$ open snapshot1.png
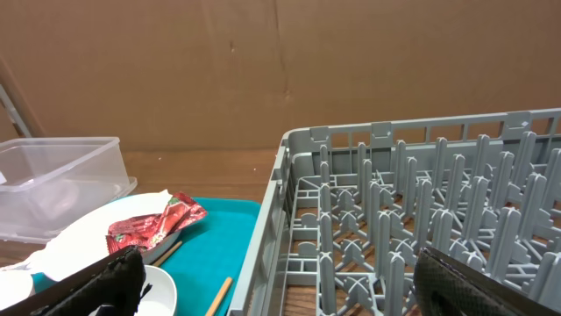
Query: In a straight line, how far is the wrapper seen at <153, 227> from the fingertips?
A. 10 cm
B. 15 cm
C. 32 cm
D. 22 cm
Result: C. 32 cm
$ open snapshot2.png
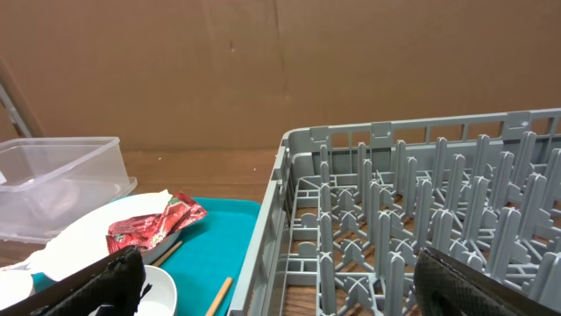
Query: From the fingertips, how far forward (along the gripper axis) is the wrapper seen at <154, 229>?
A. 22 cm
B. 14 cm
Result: A. 22 cm
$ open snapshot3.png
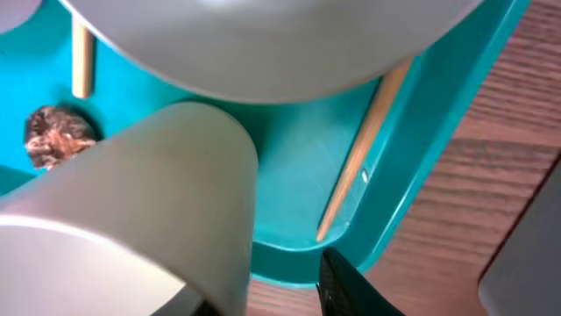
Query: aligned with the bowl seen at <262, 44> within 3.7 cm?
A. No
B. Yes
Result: A. No
